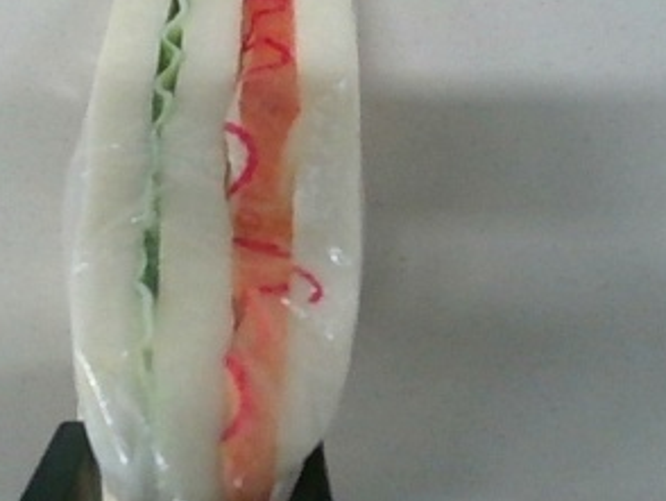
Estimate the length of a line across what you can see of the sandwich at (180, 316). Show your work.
Actual size ≈ 4.5 cm
Endpoints: (69, 316), (356, 316)
Apparent size = 356 - 69 = 287 px
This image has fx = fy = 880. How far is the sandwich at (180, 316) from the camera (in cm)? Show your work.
Depth = focal length · actual size / apparent size = 880 · 4.5 / 287 = 13.8 cm
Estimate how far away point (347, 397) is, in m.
0.225
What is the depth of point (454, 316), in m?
0.219
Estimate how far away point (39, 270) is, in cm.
21.6
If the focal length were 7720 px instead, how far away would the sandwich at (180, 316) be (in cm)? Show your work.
Depth = focal length · actual size / apparent size = 7720 · 4.5 / 287 = 121.0 cm
